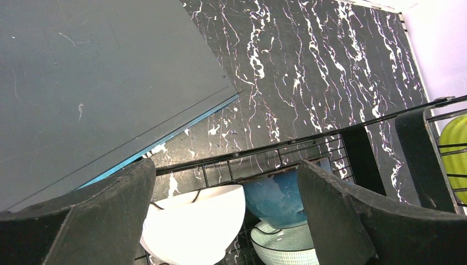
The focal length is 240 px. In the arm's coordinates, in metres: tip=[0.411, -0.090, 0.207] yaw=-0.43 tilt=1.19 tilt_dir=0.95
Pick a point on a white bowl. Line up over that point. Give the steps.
White bowl: pixel (196, 223)
Going straight down, the gripper lands at: (166, 183)
Error right in the picture ≈ 0.007 m
Error up in the picture ≈ -0.042 m
Picture right, in the arm's axes = (cos(yaw), sin(yaw)) = (cos(-0.43), sin(-0.43)) = (0.909, -0.417)
Picture up, in the arm's axes = (-sin(yaw), cos(yaw)) = (0.417, 0.909)
Move = error right × picture right + error up × picture up = 0.007 × (0.909, -0.417) + (-0.042) × (0.417, 0.909) = (-0.011, -0.041) m
New position = tip + move = (0.411, -0.090) + (-0.011, -0.041) = (0.400, -0.131) m
Length of the move = √((-0.011)² + (-0.041)²) = 0.042 m
Lined up before moving (within 0.02 m)? 0.042 ≥ 0.02, so no
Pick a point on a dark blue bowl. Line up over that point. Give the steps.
Dark blue bowl: pixel (275, 199)
Going straight down, the gripper lands at: (166, 183)
Error right in the picture ≈ 0.095 m
Error up in the picture ≈ -0.020 m
Picture right, in the arm's axes = (cos(yaw), sin(yaw)) = (cos(-0.43), sin(-0.43)) = (0.909, -0.417)
Picture up, in the arm's axes = (-sin(yaw), cos(yaw)) = (0.417, 0.909)
Move = error right × picture right + error up × picture up = 0.095 × (0.909, -0.417) + (-0.020) × (0.417, 0.909) = (0.078, -0.058) m
New position = tip + move = (0.411, -0.090) + (0.078, -0.058) = (0.489, -0.148) m
Length of the move = √(0.078² + (-0.058)²) = 0.097 m
Lined up before moving (within 0.02 m)? 0.097 ≥ 0.02, so no
